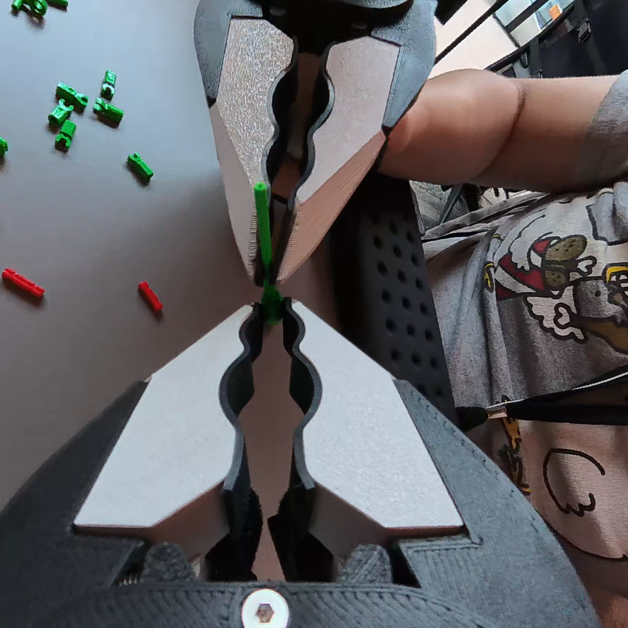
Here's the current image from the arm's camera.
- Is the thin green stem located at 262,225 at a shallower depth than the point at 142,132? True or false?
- true
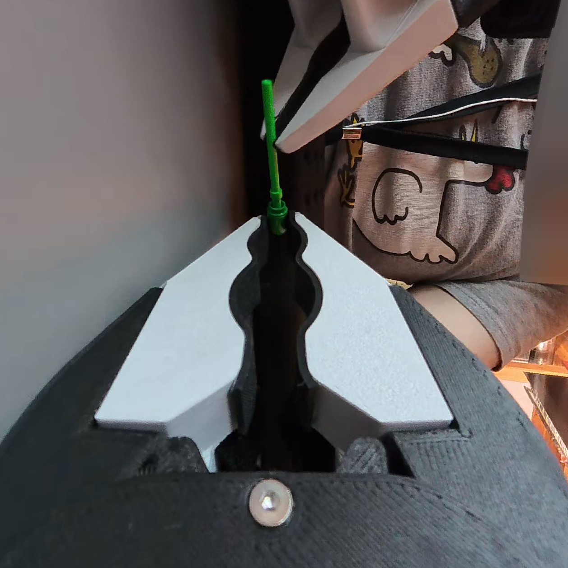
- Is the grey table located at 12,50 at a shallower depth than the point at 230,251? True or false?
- true
